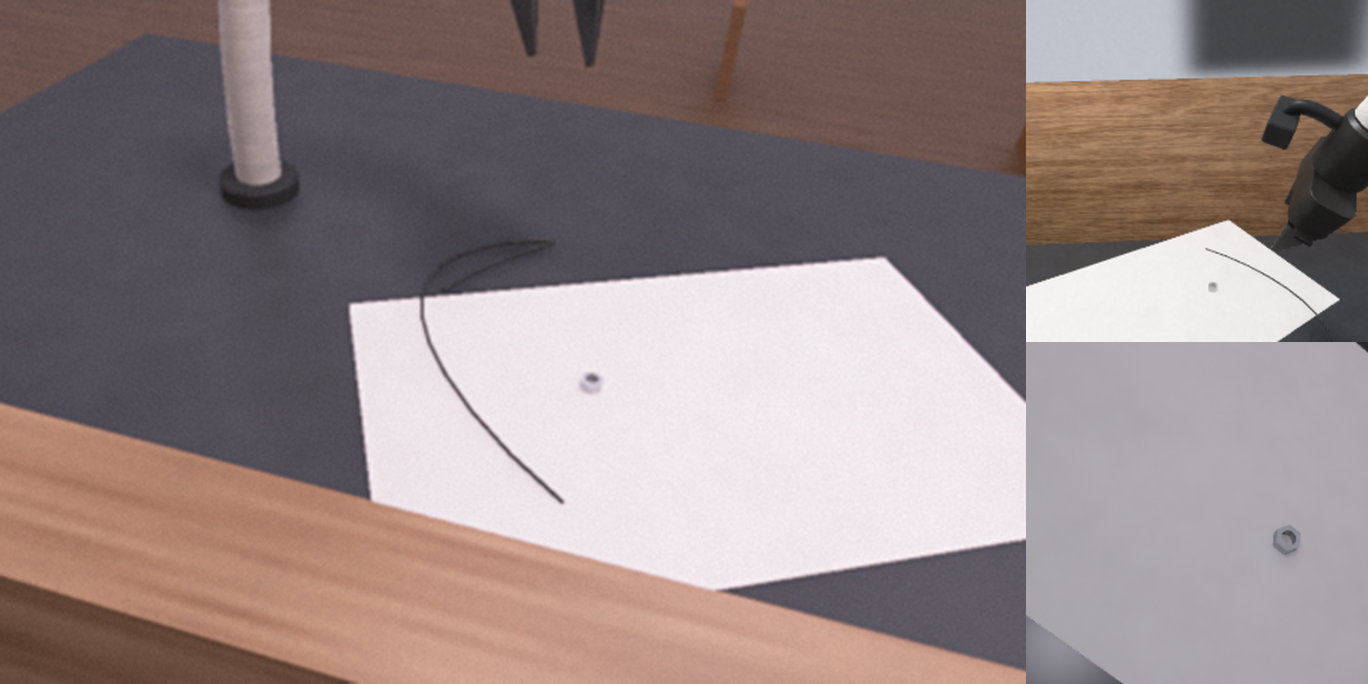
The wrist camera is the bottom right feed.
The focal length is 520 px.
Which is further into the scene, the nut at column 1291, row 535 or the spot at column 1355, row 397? The spot at column 1355, row 397, it's more distant.
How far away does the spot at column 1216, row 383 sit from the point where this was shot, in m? It's about 0.444 m away.
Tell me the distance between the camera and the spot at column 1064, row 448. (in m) Maybe 0.398 m.
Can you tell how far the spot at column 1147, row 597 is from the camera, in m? Looks like 0.370 m.
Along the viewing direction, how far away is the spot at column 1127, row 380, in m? About 0.428 m.
